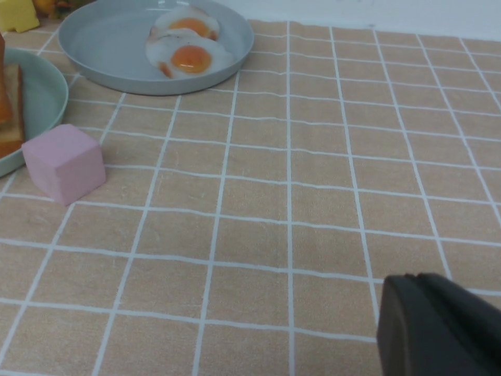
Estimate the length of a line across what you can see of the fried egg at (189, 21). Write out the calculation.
True size ~ 6.7 cm
Edge pixels: (157, 18), (218, 24)
Size in the image = sqrt((218 - 157)**2 + (24 - 18)**2) = 61 px
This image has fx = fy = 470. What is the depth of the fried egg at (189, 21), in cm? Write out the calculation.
Depth = focal length * true size / size in the image = 470 * 6.7 / 61 = 51.6 cm
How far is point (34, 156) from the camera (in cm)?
29.9
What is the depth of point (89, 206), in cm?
31.6
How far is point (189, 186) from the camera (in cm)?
33.5
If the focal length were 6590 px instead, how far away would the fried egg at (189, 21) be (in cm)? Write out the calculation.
Depth = focal length * true size / size in the image = 6590 * 6.7 / 61 = 723.8 cm
